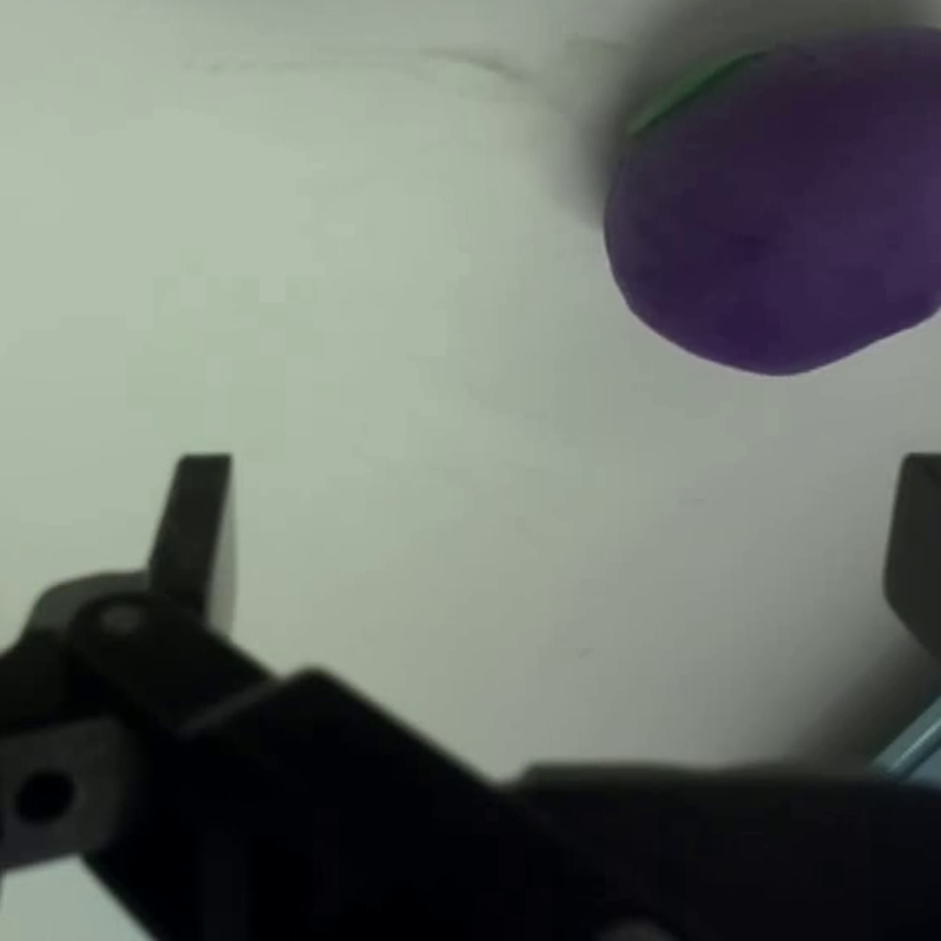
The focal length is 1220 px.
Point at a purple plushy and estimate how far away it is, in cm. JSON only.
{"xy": [833, 182], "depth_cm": 22.8}
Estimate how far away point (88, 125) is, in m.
0.267
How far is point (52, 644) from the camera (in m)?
0.116
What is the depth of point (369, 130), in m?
0.274
